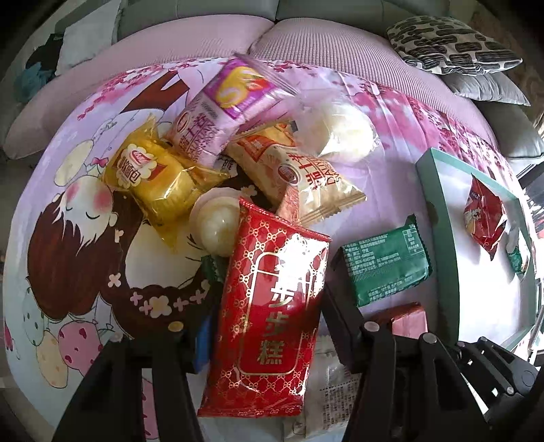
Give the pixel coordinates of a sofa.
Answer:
(306, 44)

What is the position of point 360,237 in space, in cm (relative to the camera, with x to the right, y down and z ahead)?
(6.8, 0.2, 14.9)

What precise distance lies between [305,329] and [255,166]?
0.352 ft

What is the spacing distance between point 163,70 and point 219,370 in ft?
1.270

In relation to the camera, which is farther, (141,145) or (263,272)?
(141,145)

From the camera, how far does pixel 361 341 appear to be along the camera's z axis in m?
0.070

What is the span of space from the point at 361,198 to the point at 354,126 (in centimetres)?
5.9

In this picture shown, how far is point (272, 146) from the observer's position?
132 mm

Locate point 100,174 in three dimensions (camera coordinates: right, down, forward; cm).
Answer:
(-16.7, -5.8, 14.7)

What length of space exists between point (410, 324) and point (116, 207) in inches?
9.47

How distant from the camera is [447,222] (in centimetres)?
13.0

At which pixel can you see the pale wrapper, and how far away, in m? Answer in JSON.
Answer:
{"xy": [326, 391], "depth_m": 0.097}

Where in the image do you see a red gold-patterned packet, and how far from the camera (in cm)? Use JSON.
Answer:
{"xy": [272, 299], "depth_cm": 8.9}

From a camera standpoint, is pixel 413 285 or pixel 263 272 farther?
pixel 413 285

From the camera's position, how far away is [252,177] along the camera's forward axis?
5.81 inches

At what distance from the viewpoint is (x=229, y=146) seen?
0.505 feet

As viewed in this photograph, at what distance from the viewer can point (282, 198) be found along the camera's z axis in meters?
0.124

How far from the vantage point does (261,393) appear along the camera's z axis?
76mm

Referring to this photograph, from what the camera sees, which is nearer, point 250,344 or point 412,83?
point 250,344

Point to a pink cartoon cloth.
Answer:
[85, 238]

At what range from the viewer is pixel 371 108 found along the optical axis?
21.1 cm
